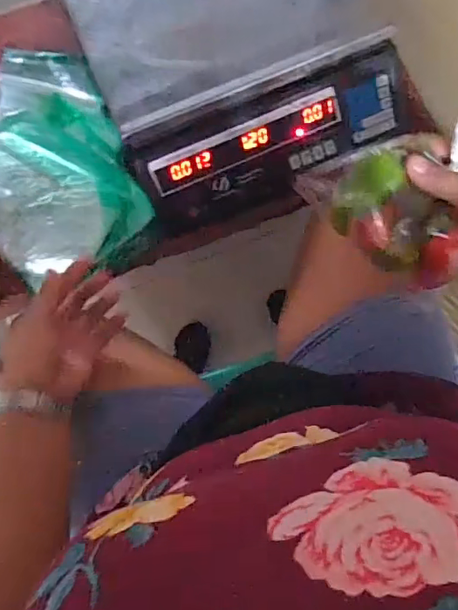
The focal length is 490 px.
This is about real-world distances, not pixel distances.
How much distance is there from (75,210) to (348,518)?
532 millimetres

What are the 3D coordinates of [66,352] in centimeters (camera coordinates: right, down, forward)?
(-15.0, 4.5, 47.7)

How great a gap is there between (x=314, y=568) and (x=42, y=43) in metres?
0.897

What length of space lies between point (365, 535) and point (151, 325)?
0.883m

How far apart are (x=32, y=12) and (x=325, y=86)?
20.36 inches

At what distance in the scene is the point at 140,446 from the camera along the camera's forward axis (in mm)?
482

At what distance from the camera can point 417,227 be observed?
367 millimetres

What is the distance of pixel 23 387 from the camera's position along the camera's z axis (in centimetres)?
43.4

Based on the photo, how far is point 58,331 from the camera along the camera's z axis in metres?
0.479

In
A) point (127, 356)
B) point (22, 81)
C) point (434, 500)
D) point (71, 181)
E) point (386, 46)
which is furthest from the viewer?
point (22, 81)

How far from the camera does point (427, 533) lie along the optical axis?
0.189 meters

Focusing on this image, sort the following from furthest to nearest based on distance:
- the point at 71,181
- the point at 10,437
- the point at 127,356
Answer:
the point at 71,181, the point at 127,356, the point at 10,437

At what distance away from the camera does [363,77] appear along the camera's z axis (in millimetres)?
595

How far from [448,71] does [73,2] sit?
47.6 centimetres

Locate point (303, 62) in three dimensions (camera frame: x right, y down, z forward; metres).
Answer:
(0.087, -0.281, 0.579)

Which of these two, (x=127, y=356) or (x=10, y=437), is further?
(x=127, y=356)

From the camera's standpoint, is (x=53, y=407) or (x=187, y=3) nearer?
(x=53, y=407)

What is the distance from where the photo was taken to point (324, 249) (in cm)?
54.7

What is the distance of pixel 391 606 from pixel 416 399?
310 millimetres

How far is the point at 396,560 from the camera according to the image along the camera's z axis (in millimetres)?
183

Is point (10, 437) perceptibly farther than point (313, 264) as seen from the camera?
No

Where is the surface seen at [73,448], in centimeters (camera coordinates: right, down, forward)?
(-13.6, 12.7, 44.8)

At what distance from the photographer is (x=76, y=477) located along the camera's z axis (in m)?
0.442
